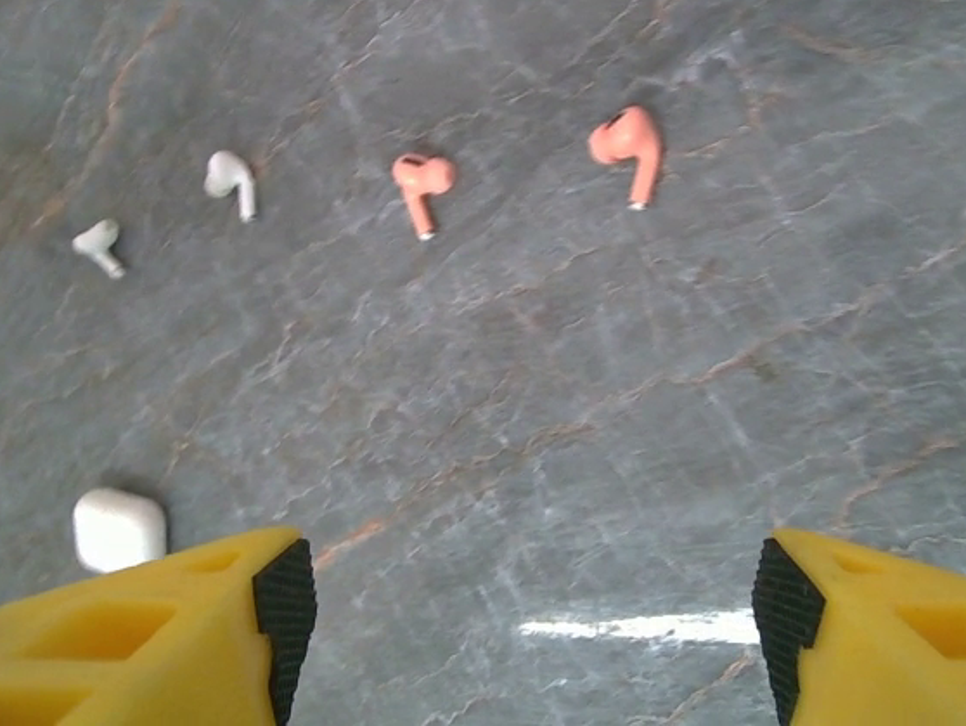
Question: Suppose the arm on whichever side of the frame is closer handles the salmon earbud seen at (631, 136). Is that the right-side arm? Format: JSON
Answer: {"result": "yes"}

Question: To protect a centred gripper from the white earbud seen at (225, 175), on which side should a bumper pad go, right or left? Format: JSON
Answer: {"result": "left"}

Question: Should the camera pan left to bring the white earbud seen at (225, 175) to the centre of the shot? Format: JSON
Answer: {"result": "yes"}

